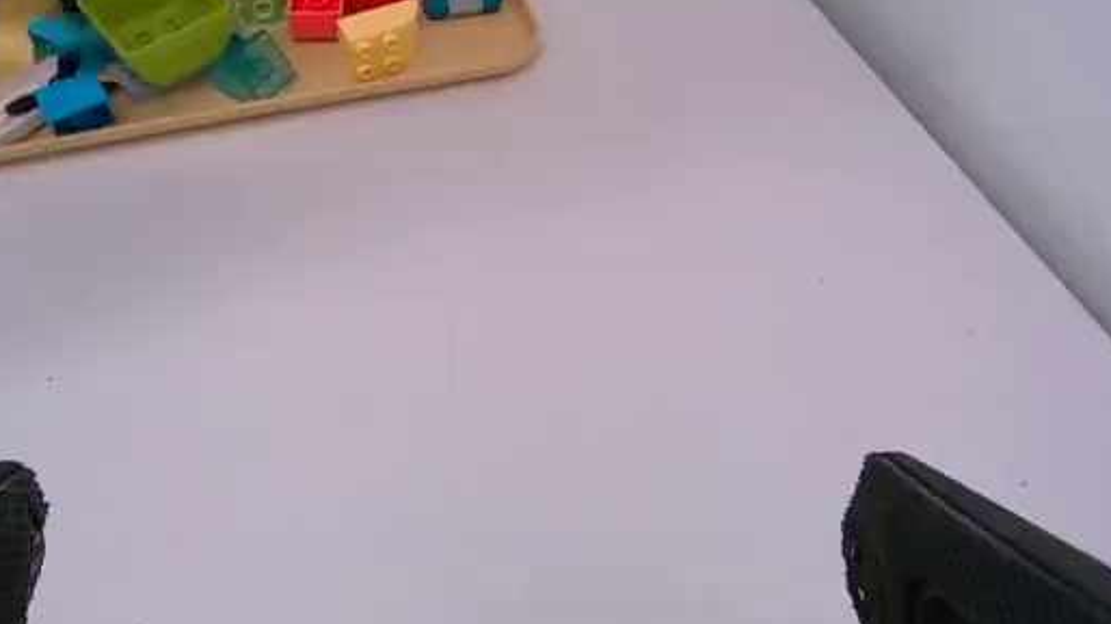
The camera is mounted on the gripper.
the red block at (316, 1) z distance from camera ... 49.9 cm
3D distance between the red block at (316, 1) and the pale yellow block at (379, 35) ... 5.8 cm
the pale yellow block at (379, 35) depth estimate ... 46.7 cm
